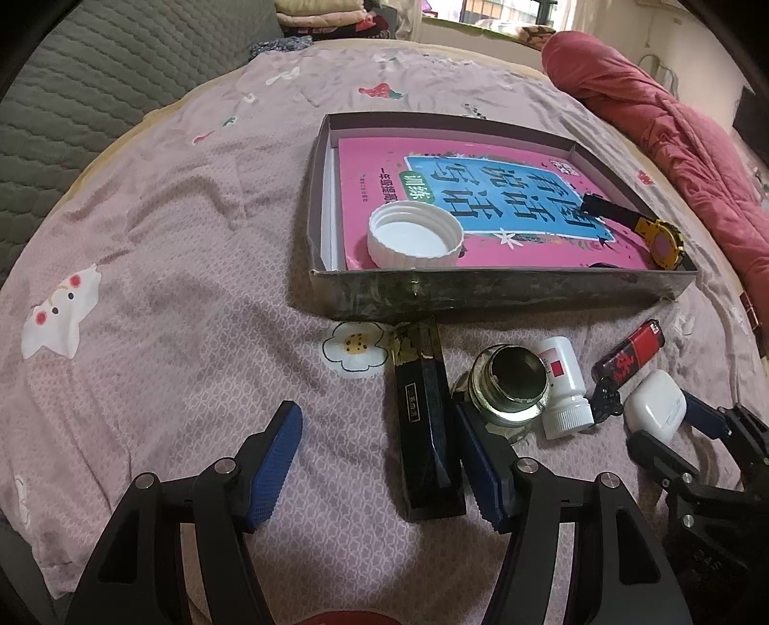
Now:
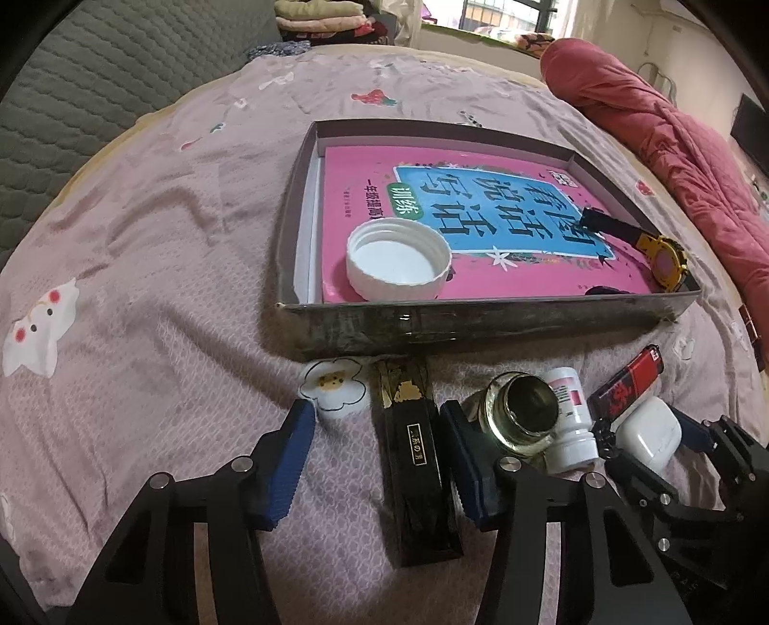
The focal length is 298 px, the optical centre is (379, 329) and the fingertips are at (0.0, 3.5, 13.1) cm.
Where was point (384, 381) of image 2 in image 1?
[395, 345]
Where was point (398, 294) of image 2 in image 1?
[417, 265]
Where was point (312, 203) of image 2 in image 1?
[330, 188]
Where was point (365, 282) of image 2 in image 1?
[386, 255]
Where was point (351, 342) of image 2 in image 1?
[376, 307]
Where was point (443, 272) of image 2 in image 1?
[456, 247]
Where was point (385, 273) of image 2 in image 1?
[404, 248]
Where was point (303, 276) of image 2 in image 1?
[328, 251]
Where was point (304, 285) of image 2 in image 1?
[329, 259]
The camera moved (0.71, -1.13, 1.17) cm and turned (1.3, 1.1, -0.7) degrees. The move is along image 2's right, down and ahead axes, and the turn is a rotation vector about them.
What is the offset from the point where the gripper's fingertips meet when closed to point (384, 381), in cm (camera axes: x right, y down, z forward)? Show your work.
Same point in image 1: (395, 345)
Lens distortion: small
Corrected for the turn = (395, 345) rotated by (-1.3, -1.1, 0.7) degrees = (389, 352)
Disparity in y = 352 − 381 = -29 px
Pixels from centre = 352 − 329 = 23 px
Depth = (focal length × move down − pixels from centre × move ahead) ÷ disparity = (298 × (-1.13) − 23 × 1.17) ÷ (-29) = (-336.74 − 26.91) ÷ (-29) = -363.65 ÷ (-29) = 12.5 cm
Right of the camera = (x − centre x) × depth ÷ focal length = (384 − 379) × 12.5 ÷ 298 = 0.2 cm
Down from the camera = (y − centre y) × depth ÷ focal length = (381 − 329) × 12.5 ÷ 298 = 2.2 cm
From the fingertips = (right, down, depth) − fingertips = (0.2, 2.2, 12.5) − (0.0, 3.5, 13.1) = (0.2, -1.3, -0.6) cm
If I closed now, would that point be between the fingertips? maybe
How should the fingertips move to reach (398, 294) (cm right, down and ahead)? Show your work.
Same point in image 1: (417, 265)
Lens distortion: too large to triangulate
Depth by eye ≈ 12.5 cm
Right of the camera = (x − centre x) × depth ÷ focal length = (398 − 379) × 12.5 ÷ 298 = 0.8 cm
Down from the camera = (y − centre y) × depth ÷ focal length = (294 − 329) × 12.5 ÷ 298 = -1.5 cm
From the fingertips = (right, down, depth) − fingertips = (0.8, -1.5, 12.5) − (0.0, 3.5, 13.1) = (0.8, -5.0, -0.6) cm
If I closed now, would that point be between the fingertips? no
